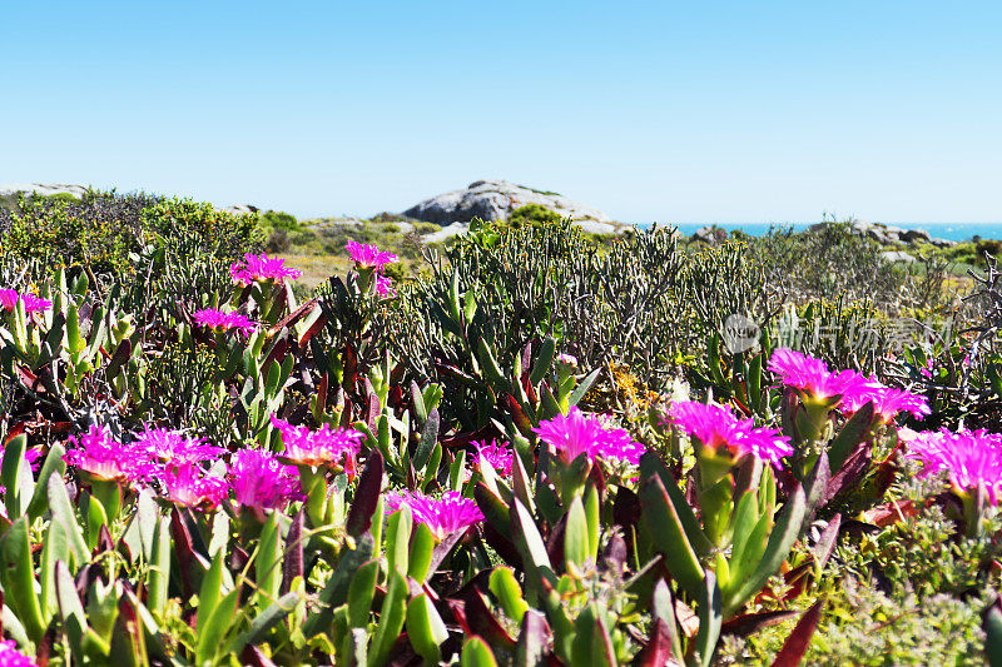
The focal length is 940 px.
| the pink blossom cluster seen at x=152, y=463 long side | 11cm |
| the magenta flower seen at x=730, y=432 long side | 9cm |
| straight-line distance the pink blossom cluster seen at x=152, y=463 to the magenta flower seen at x=730, y=432 | 39cm |
